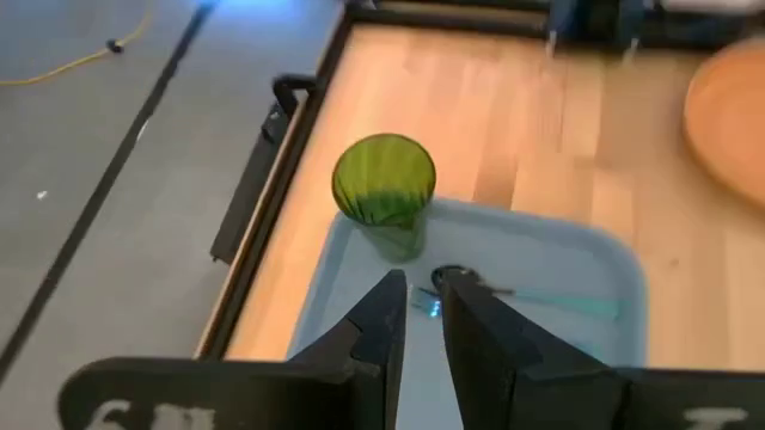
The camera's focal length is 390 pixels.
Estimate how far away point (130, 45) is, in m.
2.10
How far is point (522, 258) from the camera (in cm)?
47.4
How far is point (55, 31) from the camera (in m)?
2.28
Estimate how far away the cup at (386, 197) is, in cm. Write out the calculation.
True span ≈ 9.5 cm
Edges: (358, 223), (430, 159)
Span in pixels = √((430 − 358)² + (223 − 159)²) = 96 px
Depth = focal length × true span / span in pixels = 390 × 9.5 / 96 = 38.6 cm
